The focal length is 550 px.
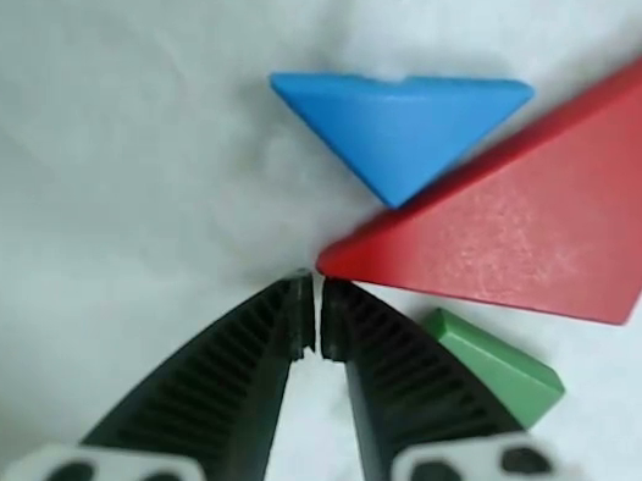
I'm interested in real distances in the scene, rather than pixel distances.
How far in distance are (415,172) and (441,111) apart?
0.041ft

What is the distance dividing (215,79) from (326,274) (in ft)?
0.148

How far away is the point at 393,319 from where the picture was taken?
0.362 feet

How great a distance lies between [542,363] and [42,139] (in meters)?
0.122

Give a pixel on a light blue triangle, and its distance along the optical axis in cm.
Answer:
[402,126], 10.0 cm

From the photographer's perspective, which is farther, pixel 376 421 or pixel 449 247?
pixel 449 247

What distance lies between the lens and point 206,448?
0.084 meters

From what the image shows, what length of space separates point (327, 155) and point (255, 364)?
1.71 inches

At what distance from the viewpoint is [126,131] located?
4.37 inches

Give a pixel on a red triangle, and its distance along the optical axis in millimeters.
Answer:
[542,224], 109 millimeters

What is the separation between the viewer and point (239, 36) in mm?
103

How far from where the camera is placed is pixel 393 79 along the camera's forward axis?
0.105m

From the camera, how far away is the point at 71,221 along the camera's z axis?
11.9 centimetres

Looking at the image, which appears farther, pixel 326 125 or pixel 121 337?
pixel 121 337

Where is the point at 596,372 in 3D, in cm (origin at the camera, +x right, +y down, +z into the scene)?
(6.8, 3.3, 13.4)

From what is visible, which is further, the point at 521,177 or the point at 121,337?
the point at 121,337

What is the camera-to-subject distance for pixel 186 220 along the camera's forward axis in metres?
0.119

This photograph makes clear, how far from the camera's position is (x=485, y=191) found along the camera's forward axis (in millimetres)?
106

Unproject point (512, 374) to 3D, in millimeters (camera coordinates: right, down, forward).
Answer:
(43, 30, 123)
